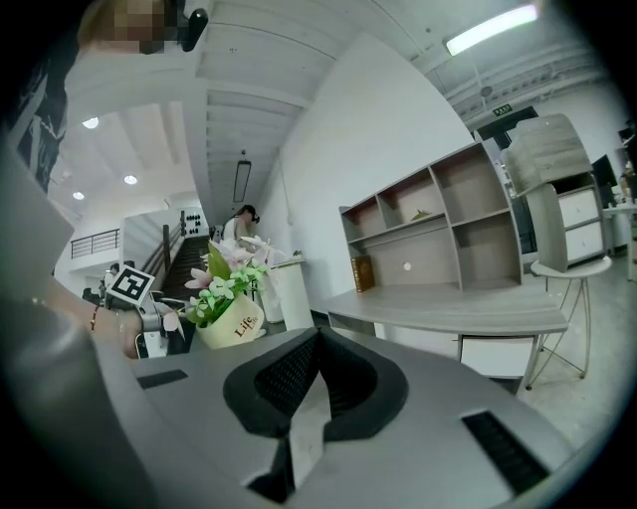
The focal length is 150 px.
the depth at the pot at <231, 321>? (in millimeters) That's 218 mm.
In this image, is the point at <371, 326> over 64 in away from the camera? no
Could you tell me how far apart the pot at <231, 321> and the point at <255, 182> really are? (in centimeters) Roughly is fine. They're about 327 cm apart.
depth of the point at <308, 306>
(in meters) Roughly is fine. Close to 1.47 m.
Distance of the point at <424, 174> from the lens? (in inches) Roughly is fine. It's roughly 23 in from the lens.
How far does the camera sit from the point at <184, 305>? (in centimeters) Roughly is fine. Somewhere near 21 cm.
